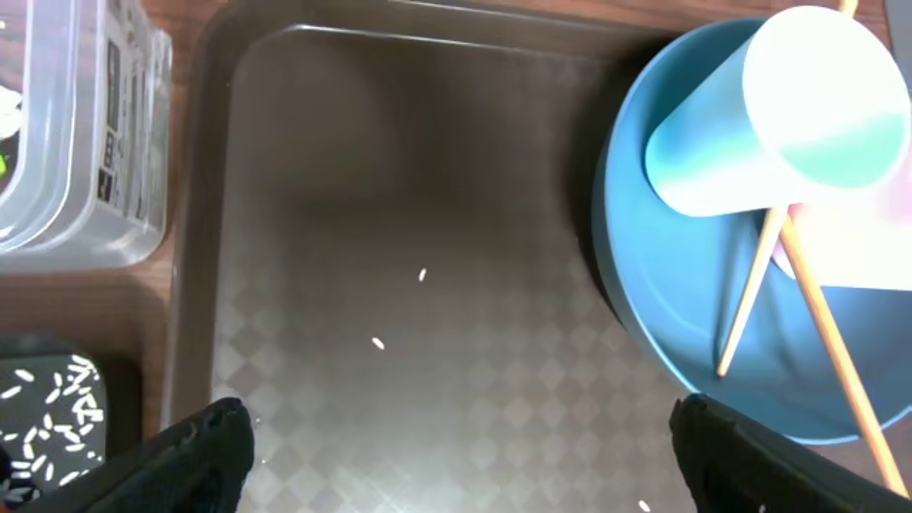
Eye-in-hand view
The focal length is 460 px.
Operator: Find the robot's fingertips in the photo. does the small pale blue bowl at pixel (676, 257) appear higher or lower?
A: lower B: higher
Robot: B
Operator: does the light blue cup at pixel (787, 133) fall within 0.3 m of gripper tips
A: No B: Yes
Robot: B
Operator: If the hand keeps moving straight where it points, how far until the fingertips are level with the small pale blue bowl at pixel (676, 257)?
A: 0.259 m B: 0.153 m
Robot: B
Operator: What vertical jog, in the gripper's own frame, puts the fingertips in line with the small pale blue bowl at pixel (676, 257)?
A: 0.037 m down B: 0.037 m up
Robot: A
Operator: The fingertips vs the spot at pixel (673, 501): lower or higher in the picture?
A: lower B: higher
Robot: B
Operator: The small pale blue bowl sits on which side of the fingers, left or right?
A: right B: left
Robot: A
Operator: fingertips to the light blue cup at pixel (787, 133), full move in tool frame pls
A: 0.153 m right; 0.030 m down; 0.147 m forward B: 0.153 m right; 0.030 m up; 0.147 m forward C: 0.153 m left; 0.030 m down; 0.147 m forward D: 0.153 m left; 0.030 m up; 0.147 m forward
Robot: B
